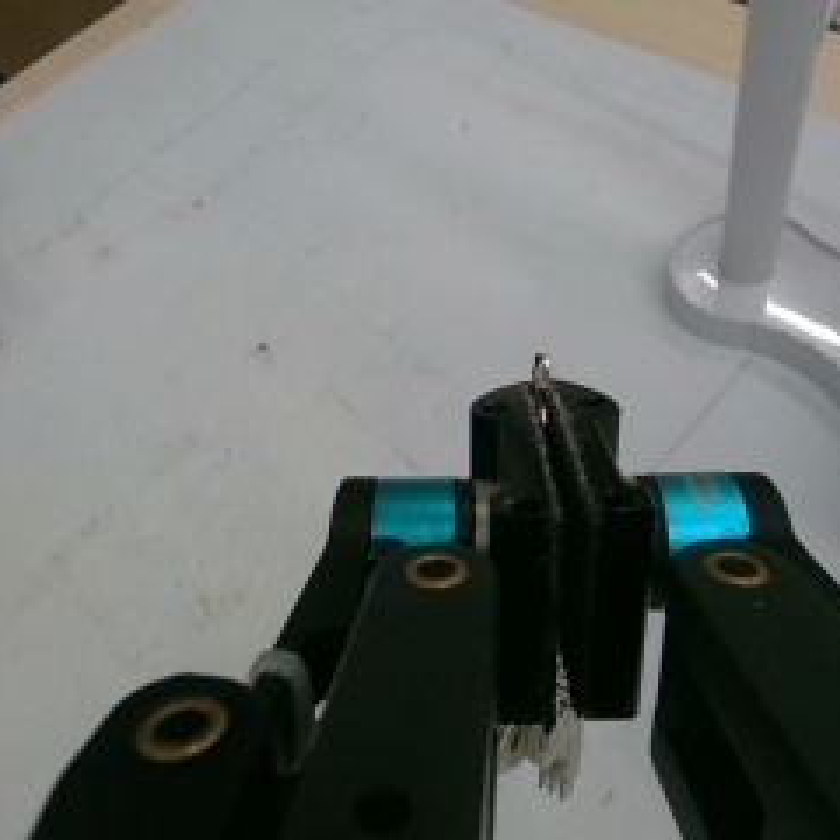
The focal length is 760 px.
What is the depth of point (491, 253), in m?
0.338
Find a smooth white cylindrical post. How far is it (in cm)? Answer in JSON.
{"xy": [764, 124], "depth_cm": 22.8}
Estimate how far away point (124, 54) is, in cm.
50.5
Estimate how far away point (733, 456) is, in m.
0.264
